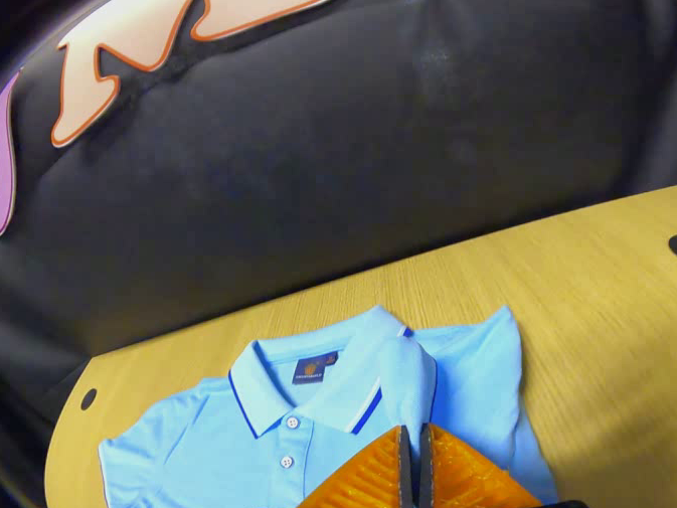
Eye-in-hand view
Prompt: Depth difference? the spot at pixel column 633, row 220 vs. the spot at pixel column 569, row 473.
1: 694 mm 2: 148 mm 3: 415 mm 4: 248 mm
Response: 2: 148 mm

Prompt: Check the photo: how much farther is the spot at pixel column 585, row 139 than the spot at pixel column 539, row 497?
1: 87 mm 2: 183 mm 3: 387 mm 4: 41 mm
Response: 2: 183 mm

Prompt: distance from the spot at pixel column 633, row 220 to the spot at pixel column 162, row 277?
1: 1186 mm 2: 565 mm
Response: 2: 565 mm

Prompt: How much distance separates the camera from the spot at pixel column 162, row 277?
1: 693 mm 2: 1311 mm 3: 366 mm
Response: 3: 366 mm

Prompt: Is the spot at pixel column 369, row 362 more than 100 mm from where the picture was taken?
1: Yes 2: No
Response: 1: Yes

